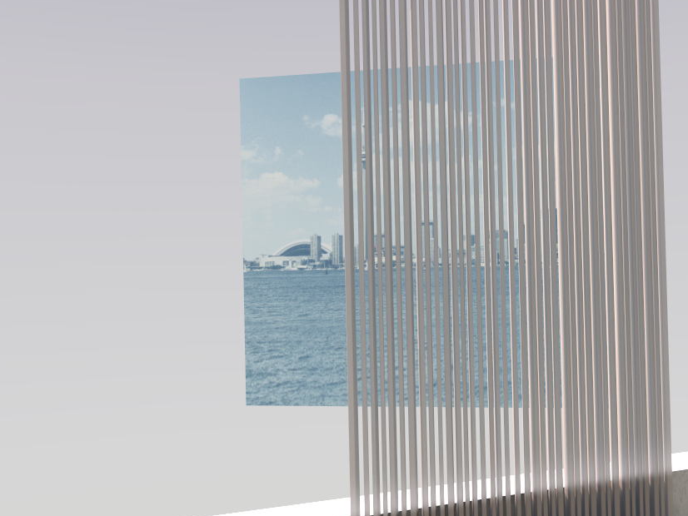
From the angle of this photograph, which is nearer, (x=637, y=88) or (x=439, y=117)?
(x=439, y=117)

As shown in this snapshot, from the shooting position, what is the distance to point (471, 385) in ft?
7.01

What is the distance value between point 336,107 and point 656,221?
101ft

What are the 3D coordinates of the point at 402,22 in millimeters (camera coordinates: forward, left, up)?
(2091, -166, 666)

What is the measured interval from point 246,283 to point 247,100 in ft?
27.0

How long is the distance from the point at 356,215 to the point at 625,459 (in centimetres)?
3012

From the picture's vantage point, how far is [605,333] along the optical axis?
229 centimetres

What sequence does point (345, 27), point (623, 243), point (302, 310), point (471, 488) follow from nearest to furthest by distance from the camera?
point (345, 27), point (471, 488), point (623, 243), point (302, 310)

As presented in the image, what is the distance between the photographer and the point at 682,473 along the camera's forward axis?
8.11ft

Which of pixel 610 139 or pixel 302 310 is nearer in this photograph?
pixel 610 139

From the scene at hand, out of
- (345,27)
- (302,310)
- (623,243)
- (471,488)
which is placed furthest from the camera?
(302,310)

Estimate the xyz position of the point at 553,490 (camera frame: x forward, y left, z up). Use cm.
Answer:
(221, -63, -70)

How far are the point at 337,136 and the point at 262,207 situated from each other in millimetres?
4596

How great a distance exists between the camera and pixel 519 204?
2203mm

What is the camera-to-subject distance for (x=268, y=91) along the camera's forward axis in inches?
1307

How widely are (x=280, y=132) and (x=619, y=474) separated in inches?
1243

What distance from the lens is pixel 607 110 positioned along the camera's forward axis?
231 cm

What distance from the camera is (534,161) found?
223cm

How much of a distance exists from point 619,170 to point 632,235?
0.21 m

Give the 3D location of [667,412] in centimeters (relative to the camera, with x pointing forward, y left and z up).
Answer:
(236, -105, -50)

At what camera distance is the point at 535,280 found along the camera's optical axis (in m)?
2.21

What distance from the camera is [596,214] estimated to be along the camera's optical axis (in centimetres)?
229
